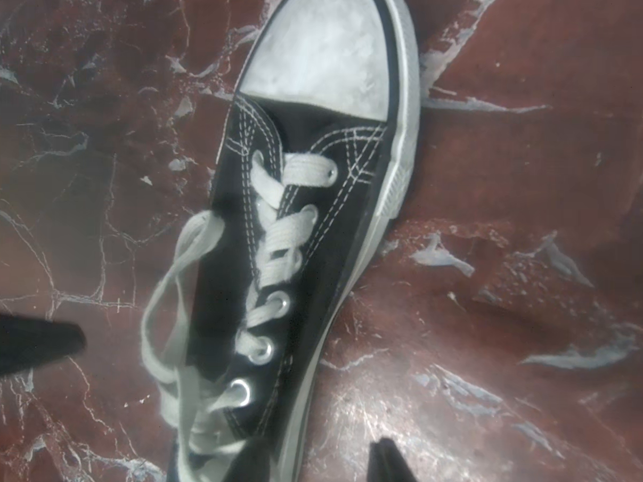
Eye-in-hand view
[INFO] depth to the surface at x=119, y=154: 9 inches
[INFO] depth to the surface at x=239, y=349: 5 inches
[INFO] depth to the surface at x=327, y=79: 5 inches
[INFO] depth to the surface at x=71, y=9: 10 inches
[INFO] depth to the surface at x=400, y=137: 5 inches
